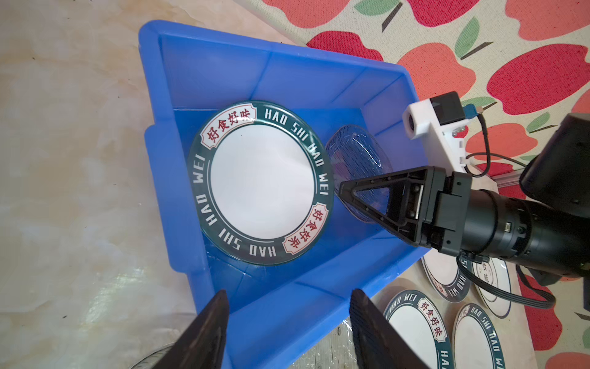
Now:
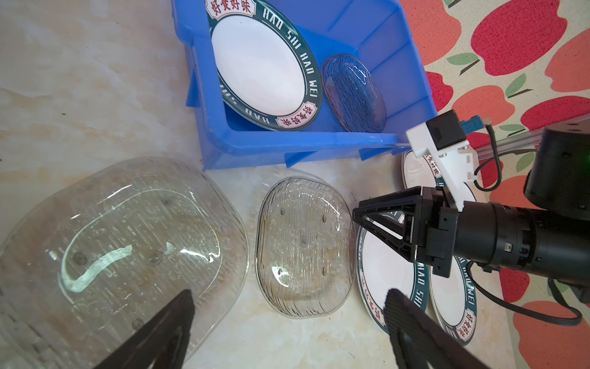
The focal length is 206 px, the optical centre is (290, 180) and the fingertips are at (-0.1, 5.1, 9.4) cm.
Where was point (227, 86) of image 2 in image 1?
[229, 226]
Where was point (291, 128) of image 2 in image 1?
[300, 252]
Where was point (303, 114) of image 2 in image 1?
[312, 222]
